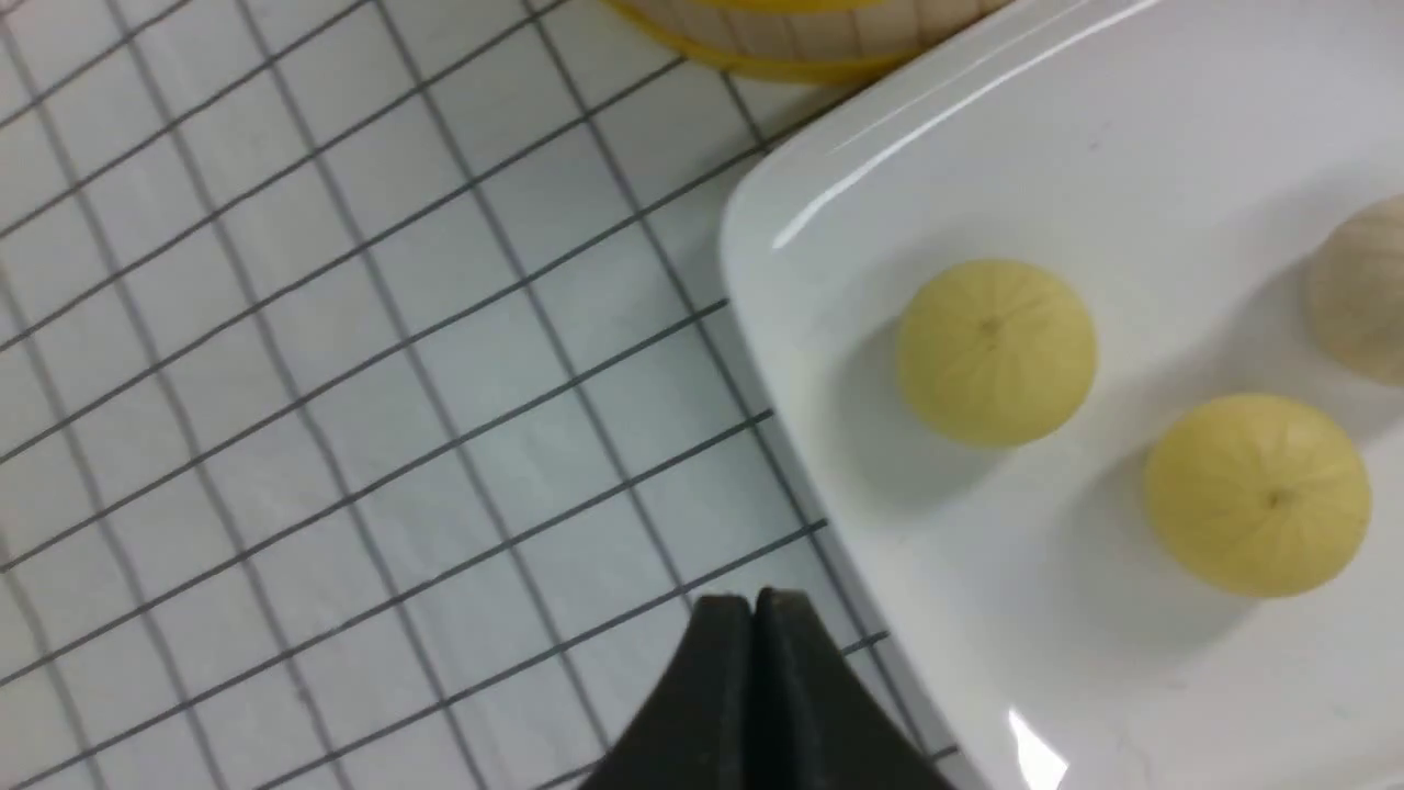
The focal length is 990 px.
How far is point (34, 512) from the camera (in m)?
0.398
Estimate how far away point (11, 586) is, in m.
0.399
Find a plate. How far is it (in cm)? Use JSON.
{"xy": [878, 166], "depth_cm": 31.9}
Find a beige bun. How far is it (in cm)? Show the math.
Position in the image: (1363, 292)
Endpoints: (1352, 216), (1352, 370)
Size in pixels = 370 - 216 = 154 px
Actual size ≈ 4.2 cm
Distance from the camera = focal length × actual size / size in pixels = 990 × 4.2 / 154 = 27.0 cm
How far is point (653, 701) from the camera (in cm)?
8.9
